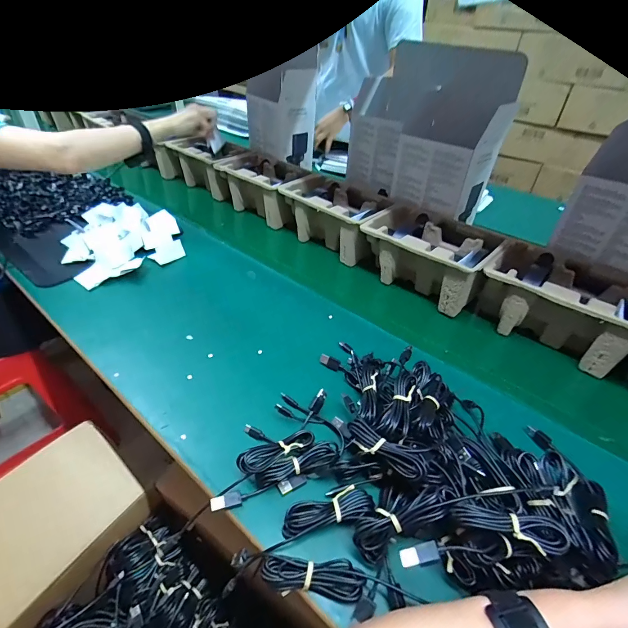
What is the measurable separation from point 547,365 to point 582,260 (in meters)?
0.181

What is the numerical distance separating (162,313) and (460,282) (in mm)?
503

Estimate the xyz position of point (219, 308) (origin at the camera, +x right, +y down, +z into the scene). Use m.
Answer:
(-0.166, -0.009, 0.628)

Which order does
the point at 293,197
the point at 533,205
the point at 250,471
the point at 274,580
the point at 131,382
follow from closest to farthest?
the point at 274,580
the point at 250,471
the point at 131,382
the point at 293,197
the point at 533,205

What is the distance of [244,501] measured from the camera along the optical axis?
376 millimetres

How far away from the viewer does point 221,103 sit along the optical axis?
1494 millimetres

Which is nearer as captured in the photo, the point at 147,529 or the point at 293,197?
the point at 147,529

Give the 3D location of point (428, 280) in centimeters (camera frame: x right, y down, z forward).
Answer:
(20.9, -6.2, 65.5)

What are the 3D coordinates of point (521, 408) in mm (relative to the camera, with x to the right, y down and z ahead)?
(276, 126, 475)

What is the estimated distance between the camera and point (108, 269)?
25.97 inches

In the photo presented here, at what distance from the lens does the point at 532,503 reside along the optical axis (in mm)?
351

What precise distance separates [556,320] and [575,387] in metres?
0.113

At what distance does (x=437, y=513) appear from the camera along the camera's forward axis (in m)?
0.324

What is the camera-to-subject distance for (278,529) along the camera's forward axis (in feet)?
1.169

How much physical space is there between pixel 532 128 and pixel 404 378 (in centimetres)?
183.4

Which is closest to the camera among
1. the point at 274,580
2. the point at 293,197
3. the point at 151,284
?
the point at 274,580

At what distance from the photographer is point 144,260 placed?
696 millimetres

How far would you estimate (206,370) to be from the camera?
514mm

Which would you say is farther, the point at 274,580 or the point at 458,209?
the point at 458,209

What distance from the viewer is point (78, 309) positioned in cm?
60.2

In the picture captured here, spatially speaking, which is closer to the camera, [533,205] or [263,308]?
[263,308]

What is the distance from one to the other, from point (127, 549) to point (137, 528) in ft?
0.125

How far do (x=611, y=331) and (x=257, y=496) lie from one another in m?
0.506
